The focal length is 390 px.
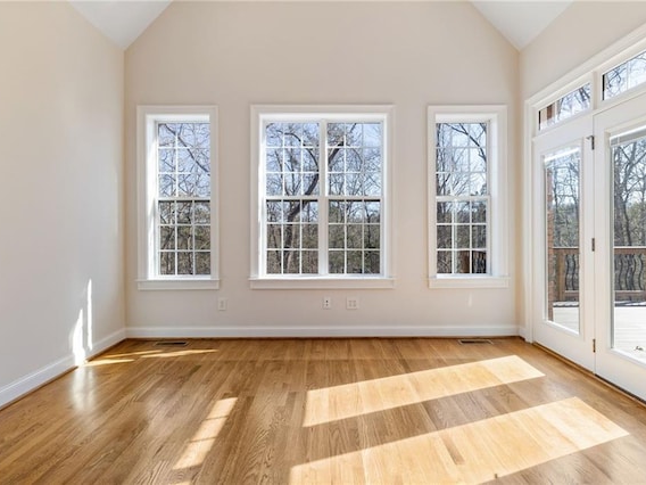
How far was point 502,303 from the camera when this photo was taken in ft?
13.9

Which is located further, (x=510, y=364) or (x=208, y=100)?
(x=208, y=100)

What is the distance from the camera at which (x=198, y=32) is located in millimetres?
4212

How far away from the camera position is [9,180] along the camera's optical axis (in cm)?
269

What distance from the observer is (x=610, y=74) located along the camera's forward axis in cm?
292

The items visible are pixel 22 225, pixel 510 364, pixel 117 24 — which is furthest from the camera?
pixel 117 24

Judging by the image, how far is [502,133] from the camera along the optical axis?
4213 mm

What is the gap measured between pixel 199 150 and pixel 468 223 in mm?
3163

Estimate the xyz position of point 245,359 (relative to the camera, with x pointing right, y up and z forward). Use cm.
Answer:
(-71, -107, 354)

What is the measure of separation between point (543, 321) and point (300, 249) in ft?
8.57

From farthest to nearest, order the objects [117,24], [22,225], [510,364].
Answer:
1. [117,24]
2. [510,364]
3. [22,225]

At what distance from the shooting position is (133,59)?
4.24 m

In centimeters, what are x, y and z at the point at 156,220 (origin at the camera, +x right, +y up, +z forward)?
(-188, 25, 440)

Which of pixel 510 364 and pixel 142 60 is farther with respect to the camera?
pixel 142 60

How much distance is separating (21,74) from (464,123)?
4.11m

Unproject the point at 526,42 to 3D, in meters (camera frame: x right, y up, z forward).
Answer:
(2.13, 2.09, 4.01)

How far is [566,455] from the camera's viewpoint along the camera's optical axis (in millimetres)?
1944

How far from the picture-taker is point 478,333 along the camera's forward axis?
4.21m

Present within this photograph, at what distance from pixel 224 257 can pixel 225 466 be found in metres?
2.62

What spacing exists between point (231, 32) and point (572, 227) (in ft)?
12.9

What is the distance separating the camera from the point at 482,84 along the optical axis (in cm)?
420

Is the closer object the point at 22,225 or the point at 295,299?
the point at 22,225

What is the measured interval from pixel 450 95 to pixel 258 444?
3.85 meters
